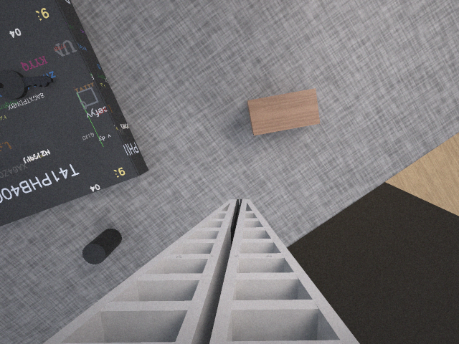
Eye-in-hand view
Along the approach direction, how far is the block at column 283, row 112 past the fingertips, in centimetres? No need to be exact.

7 centimetres.

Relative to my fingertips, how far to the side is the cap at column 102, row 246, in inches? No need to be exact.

5 inches to the left.

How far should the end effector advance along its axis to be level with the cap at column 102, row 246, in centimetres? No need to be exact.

6 centimetres.

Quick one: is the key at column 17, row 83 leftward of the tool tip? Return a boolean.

True

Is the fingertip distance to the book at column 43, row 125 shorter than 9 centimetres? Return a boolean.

False

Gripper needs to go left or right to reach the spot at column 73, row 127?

Left.

